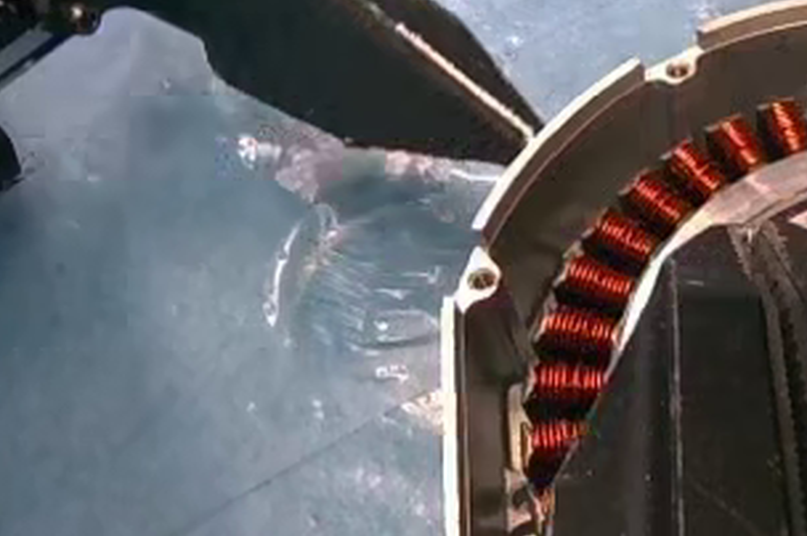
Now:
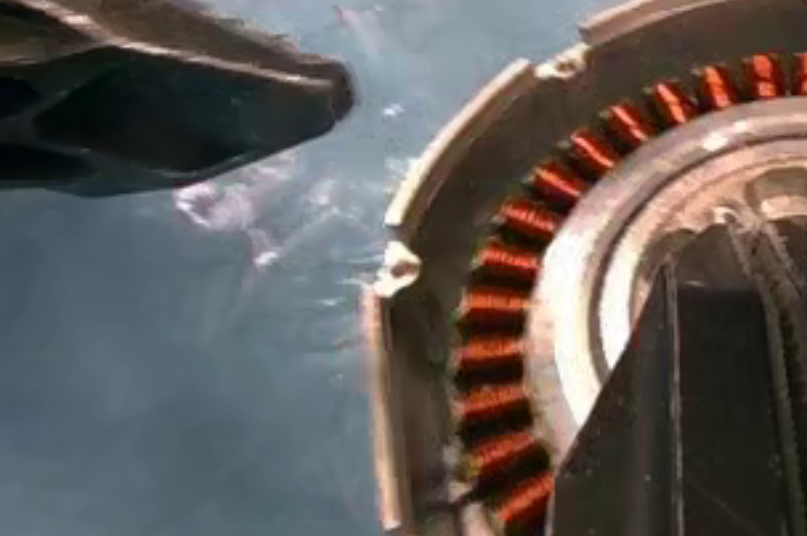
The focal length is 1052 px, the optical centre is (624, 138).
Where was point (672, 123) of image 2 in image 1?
[786, 150]
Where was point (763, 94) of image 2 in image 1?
out of view
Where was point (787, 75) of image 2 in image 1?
out of view
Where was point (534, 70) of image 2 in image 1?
[644, 71]
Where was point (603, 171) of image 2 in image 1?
[707, 193]
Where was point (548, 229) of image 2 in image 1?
[643, 251]
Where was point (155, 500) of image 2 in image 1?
[197, 484]
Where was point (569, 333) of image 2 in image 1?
hidden
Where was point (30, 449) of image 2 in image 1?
[72, 413]
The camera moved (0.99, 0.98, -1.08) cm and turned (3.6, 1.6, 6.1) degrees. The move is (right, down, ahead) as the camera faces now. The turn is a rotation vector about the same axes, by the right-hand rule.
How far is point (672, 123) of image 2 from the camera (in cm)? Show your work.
Same point in image 1: (786, 150)
Lens distortion: small
Corrected for the turn = (786, 150) rotated by (-3.6, -1.6, -6.1) degrees = (760, 200)
Disparity in x = 760 - 672 = 88 px
Pixels from centre = 760 - 624 = 136 px
Depth = (focal length * move right - pixels from centre * move ahead) / disparity = (1052 * 0.99 - 136 * (-1.08)) / 88 = (1041.48 - (-146.88)) / 88 = 1188.36 / 88 = 13.5 cm
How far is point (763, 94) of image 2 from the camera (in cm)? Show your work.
Same point in image 1: out of view, so can't triangulate
Depth ~ 13.3 cm
